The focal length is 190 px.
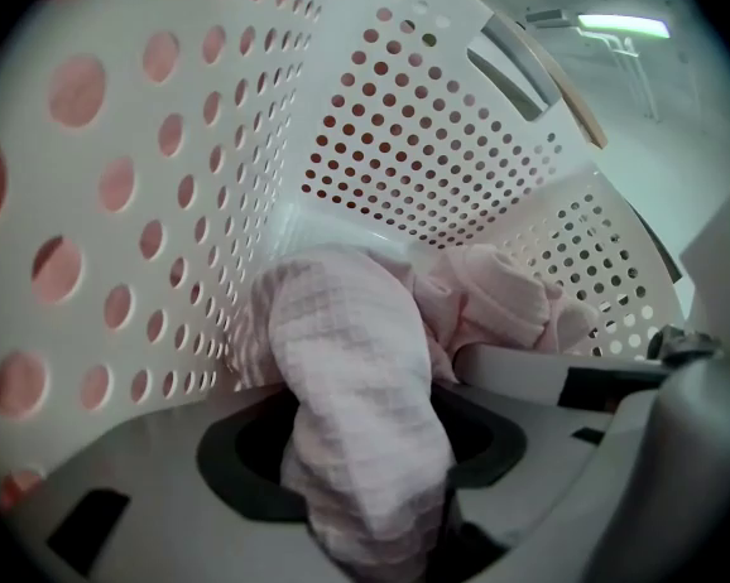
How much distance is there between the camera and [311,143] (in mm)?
117

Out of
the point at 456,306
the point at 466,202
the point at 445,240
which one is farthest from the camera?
the point at 445,240

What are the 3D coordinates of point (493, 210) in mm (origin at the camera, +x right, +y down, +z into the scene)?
(128, -81, 160)

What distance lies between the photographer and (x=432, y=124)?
10.3 centimetres

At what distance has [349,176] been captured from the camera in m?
0.144

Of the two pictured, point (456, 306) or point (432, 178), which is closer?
point (456, 306)

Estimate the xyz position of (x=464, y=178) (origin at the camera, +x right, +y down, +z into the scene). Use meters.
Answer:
(0.085, -0.096, 0.137)

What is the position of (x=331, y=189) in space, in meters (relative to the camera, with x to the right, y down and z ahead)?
(-0.030, -0.090, 0.155)

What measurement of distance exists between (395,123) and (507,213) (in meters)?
0.141

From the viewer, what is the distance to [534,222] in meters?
0.140

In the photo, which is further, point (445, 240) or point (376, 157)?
point (445, 240)

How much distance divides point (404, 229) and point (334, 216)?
0.075 metres

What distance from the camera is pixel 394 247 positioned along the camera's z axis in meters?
0.206

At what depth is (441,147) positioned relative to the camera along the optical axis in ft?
0.383

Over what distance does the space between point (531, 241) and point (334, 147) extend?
19.3cm

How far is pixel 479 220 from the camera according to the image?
0.174 m

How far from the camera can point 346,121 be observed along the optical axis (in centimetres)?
10.5

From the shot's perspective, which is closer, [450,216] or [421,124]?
[421,124]

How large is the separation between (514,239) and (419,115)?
145mm

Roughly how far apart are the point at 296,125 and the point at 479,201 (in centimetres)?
16.6

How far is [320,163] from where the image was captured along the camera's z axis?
13.3cm

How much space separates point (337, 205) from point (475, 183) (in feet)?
0.416

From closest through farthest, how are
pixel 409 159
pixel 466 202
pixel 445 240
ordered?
1. pixel 409 159
2. pixel 466 202
3. pixel 445 240
